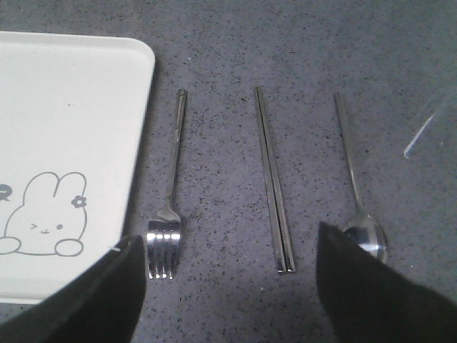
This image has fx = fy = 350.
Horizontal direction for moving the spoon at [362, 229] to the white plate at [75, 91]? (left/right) Left.
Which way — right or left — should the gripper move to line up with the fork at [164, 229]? Left.
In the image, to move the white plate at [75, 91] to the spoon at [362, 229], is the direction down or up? Down.
